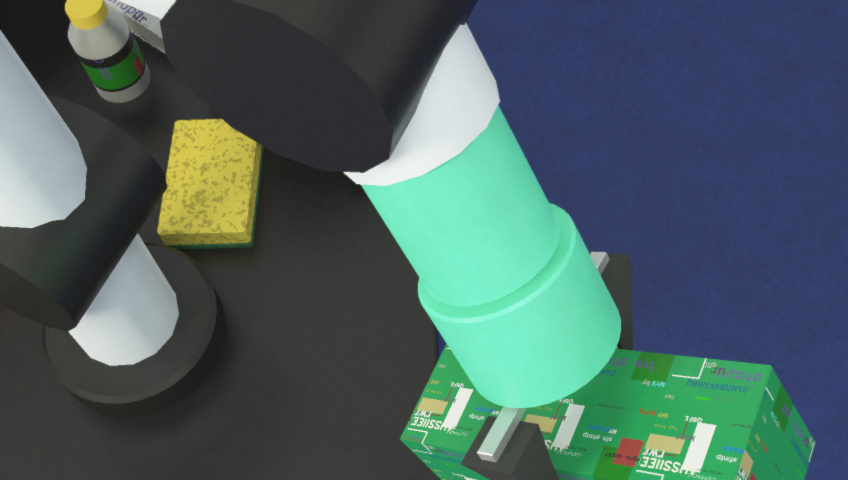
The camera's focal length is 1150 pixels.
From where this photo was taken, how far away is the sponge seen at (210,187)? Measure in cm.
The camera is 88.7 cm from the sponge seen at (210,187).
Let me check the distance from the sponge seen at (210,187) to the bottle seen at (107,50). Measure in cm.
It's about 14.4 cm.
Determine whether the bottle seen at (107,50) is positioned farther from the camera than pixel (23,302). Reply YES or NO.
YES
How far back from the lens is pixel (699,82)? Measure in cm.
Its depth is about 176.4 cm.
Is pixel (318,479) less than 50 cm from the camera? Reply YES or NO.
NO
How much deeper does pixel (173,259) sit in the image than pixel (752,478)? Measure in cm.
Depth difference is 32.2 cm.
